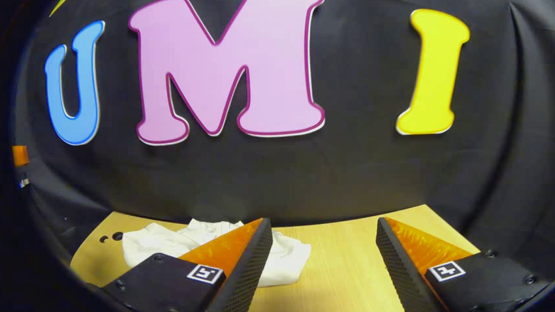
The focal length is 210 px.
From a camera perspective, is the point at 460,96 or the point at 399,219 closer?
the point at 460,96

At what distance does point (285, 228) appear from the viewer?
56.2 centimetres

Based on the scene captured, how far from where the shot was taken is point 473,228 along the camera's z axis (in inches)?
18.01

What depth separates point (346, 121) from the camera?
36.0cm

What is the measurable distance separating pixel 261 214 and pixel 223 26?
47.5cm

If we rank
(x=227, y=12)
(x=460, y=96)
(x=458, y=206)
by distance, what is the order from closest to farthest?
1. (x=227, y=12)
2. (x=460, y=96)
3. (x=458, y=206)

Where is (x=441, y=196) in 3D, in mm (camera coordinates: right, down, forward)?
(510, 168, 509)

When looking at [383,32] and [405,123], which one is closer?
[383,32]

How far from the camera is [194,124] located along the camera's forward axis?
348 mm

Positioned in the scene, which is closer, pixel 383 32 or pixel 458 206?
pixel 383 32

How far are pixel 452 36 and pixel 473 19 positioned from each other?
0.13 metres

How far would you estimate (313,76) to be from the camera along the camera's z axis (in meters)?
0.32

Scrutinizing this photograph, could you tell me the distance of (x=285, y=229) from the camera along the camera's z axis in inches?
21.98

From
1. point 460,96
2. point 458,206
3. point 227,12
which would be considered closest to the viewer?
point 227,12

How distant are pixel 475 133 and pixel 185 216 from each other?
2.841ft

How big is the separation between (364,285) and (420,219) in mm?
299

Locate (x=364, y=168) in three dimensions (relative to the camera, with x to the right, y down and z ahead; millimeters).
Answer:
(187, 35, 426)

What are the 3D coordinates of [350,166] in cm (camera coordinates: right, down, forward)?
(15.1, 2.8, 42.0)

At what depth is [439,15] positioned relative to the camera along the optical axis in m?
0.24

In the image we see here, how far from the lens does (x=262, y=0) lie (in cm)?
25.0

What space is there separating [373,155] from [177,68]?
42.1 centimetres

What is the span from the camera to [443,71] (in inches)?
12.11

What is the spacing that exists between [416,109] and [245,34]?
0.37m
